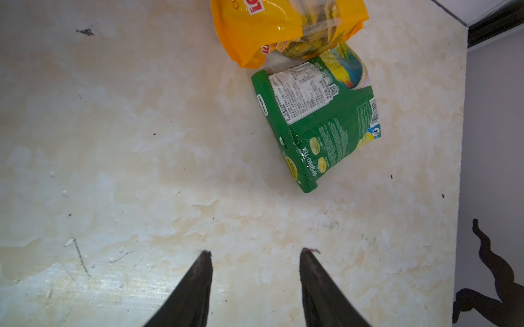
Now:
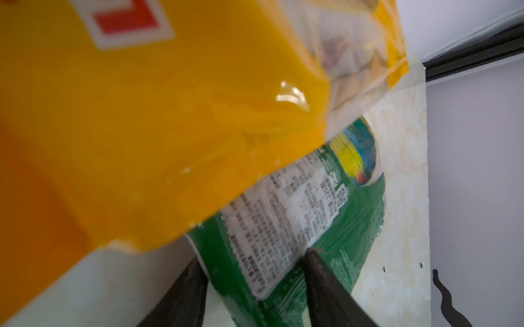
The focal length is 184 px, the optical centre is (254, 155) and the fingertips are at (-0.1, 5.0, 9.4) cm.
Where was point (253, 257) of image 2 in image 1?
[284, 105]
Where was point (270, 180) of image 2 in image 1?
[292, 77]
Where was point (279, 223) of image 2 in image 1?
[296, 93]
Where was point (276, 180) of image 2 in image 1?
[295, 77]
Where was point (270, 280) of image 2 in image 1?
[292, 117]
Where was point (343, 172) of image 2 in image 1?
[334, 78]
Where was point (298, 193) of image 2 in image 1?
[306, 83]
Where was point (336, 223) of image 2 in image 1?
[331, 103]
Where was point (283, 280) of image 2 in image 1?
[300, 120]
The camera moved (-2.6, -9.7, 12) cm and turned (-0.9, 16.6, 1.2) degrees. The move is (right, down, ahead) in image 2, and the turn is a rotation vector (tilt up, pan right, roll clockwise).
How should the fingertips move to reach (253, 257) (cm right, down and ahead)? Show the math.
Match in image 1: (284, 105)
Lens distortion: small, but non-square pixels can throw off triangulation
Estimated depth ≈ 8.0 cm
Right of the camera ≈ 0.0 cm
Down from the camera ≈ 4.2 cm
From the fingertips = (right, down, depth) - fingertips = (0.0, 4.2, 8.0) - (-0.1, 5.0, 9.4) = (0.1, -0.8, -1.4) cm
Between the fingers? maybe
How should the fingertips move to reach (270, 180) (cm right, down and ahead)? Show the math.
Match in image 1: (292, 77)
Lens distortion: small, but non-square pixels can throw off triangulation
Estimated depth ≈ 8.7 cm
Right of the camera = (x - centre x) * depth / focal length = (270 - 254) * 8.7 / 184 = 0.8 cm
Down from the camera = (y - centre y) * depth / focal length = (180 - 155) * 8.7 / 184 = 1.2 cm
From the fingertips = (right, down, depth) - fingertips = (0.8, 1.2, 8.7) - (-0.1, 5.0, 9.4) = (0.9, -3.8, -0.7) cm
Between the fingers? no
